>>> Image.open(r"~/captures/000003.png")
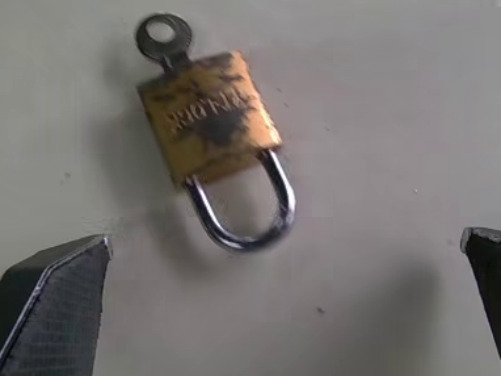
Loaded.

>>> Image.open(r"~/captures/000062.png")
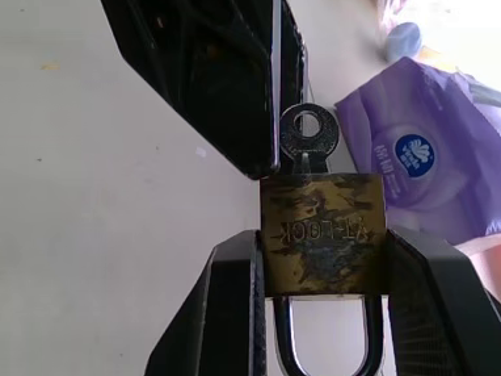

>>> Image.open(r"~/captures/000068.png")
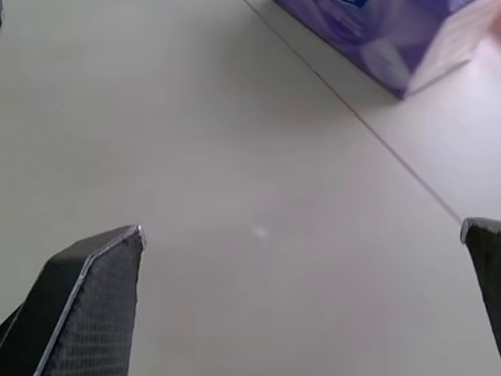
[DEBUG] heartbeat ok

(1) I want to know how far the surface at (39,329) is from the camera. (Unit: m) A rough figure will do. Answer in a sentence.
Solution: From the lens, the surface at (39,329) is about 0.06 metres away.
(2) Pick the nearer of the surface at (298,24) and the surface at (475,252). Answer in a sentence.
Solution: Of the surface at (298,24) and the surface at (475,252), the shallower in depth is the surface at (475,252).
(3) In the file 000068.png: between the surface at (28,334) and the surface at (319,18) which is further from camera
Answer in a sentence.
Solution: Depth comparison of the surface at (28,334) and the surface at (319,18): the farther is the surface at (319,18).
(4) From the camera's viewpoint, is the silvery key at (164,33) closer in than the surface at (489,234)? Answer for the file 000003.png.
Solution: no
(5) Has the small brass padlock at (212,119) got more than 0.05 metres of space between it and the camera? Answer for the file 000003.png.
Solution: yes
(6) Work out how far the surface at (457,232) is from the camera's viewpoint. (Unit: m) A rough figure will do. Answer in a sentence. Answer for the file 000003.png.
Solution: Relative to the camera, the surface at (457,232) sits at a depth of 0.11 metres.
